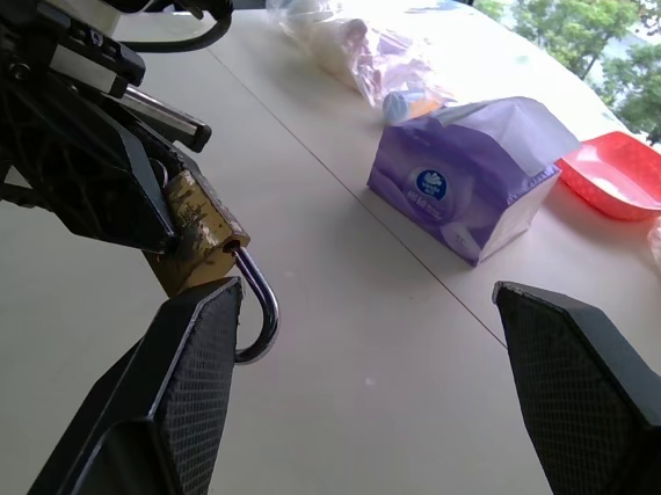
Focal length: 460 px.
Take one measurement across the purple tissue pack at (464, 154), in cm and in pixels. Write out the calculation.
True size ≈ 12.6 cm
Edges: (416, 118), (537, 209)
Apparent size = √((537 − 416)² + (209 − 118)²) = 151 px
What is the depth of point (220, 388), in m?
0.09
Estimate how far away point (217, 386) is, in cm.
8.2
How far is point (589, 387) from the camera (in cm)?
6.7
